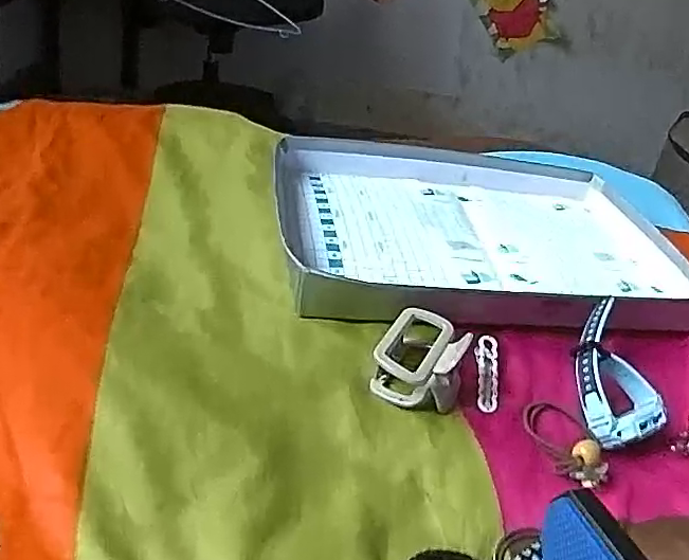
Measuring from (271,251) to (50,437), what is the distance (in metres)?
0.25

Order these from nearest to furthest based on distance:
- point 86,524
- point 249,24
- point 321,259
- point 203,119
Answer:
point 86,524 → point 321,259 → point 203,119 → point 249,24

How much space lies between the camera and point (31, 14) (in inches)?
73.91

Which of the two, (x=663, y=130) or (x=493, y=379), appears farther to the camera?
(x=663, y=130)

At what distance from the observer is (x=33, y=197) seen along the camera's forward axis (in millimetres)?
514

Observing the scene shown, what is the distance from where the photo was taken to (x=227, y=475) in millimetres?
303

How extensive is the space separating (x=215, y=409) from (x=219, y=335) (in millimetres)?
73

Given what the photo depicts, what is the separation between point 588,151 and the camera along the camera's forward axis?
2.38m

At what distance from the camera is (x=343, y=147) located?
0.64 meters

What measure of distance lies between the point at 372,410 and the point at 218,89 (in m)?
1.77

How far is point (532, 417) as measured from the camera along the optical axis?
1.340 ft

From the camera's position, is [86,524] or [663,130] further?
[663,130]

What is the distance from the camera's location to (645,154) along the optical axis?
238.7 centimetres

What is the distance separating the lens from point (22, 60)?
1894 millimetres

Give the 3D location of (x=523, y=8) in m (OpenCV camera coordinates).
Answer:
(0.647, -0.951, 2.103)

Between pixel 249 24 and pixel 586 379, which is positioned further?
pixel 249 24

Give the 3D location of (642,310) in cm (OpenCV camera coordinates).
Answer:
(23.3, 2.2, 46.9)

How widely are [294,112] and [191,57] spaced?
419 mm

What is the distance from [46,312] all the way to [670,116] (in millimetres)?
2546

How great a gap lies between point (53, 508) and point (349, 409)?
17.9 cm

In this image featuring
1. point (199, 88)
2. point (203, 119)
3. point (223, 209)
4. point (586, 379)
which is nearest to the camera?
point (586, 379)

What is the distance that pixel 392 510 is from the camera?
12.70 inches

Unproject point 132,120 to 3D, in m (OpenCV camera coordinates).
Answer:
(-0.232, -0.180, 0.683)
